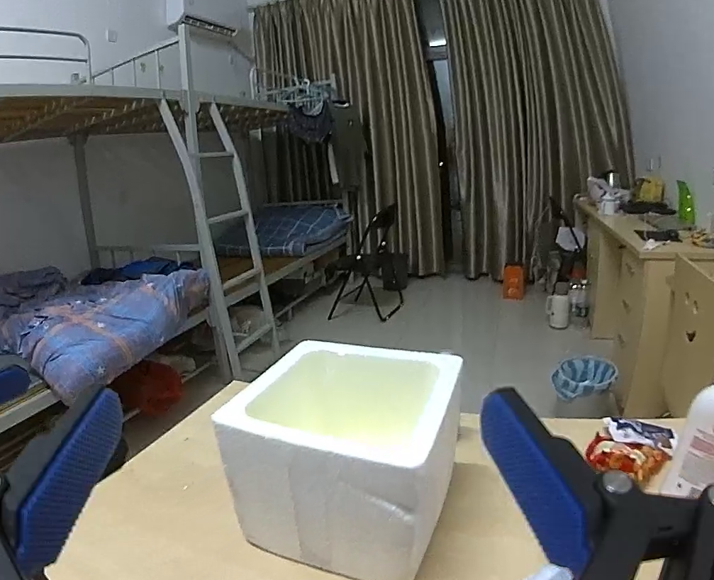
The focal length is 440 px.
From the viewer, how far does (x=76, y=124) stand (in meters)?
1.698

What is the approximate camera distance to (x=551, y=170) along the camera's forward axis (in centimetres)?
299.7

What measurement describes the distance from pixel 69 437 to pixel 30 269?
2.366 metres

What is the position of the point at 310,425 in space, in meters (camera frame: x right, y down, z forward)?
(-0.045, 0.137, 0.425)

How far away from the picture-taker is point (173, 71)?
2644 mm

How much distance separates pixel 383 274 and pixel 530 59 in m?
2.008

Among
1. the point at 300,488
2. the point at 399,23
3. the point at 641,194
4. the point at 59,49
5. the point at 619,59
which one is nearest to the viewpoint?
the point at 300,488

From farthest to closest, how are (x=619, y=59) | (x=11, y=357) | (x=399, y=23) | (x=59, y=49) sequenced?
(x=399, y=23), (x=619, y=59), (x=59, y=49), (x=11, y=357)

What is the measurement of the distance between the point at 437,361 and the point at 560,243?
2.564 m

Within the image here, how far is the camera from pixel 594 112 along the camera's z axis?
2.723 metres

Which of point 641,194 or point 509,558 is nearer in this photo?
point 509,558

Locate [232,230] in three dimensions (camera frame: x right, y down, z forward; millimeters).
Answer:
(-941, -452, 3183)

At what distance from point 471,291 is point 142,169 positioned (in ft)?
8.149

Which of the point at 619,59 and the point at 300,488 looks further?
the point at 619,59

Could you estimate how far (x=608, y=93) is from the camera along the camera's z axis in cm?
262.8

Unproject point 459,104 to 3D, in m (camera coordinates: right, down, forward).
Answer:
(0.821, -1.394, 3.060)

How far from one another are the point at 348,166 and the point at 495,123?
1.197 metres

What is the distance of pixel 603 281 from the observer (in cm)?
209.6

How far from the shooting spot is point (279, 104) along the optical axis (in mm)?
2480

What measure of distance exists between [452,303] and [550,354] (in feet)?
3.171

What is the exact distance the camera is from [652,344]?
4.386 feet

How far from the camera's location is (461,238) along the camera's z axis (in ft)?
11.765
